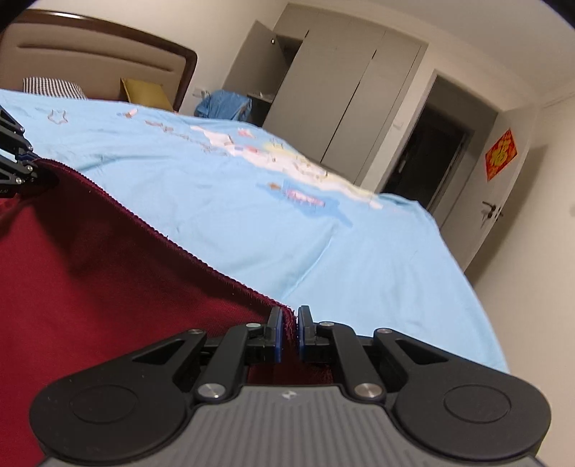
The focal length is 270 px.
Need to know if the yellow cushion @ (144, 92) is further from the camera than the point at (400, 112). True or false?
false

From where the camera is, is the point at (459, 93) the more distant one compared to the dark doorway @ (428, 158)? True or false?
false

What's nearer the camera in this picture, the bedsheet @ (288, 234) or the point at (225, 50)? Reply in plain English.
Looks like the bedsheet @ (288, 234).

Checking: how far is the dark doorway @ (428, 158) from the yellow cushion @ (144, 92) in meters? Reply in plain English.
roughly 3.90 m

